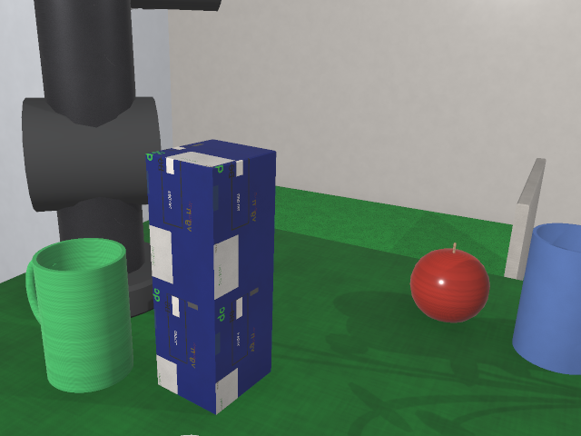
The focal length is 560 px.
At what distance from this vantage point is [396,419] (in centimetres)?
43.1

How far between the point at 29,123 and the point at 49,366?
8.38 inches

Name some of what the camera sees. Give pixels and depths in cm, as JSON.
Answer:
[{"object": "box", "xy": [211, 268], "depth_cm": 38.8}, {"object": "mug", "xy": [83, 312], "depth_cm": 42.7}]

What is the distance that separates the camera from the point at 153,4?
74.6 cm

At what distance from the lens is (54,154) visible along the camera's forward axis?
1.645 feet

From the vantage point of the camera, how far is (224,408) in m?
0.436

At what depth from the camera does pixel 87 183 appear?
519 millimetres

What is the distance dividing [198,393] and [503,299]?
368mm

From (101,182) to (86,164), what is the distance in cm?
2.1

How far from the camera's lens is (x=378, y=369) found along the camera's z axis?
19.39 inches

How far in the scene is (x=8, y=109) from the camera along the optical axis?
5.180 ft

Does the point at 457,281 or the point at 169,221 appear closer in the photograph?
the point at 169,221

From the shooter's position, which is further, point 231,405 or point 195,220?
point 231,405

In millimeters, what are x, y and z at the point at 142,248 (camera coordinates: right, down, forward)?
(-157, 32, 597)

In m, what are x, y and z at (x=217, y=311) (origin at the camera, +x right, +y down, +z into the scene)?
(-0.052, 0.067, 0.401)

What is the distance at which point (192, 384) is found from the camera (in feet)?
1.427

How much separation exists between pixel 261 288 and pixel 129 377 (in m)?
0.140

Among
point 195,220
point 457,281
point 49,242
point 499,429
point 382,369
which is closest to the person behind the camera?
point 195,220
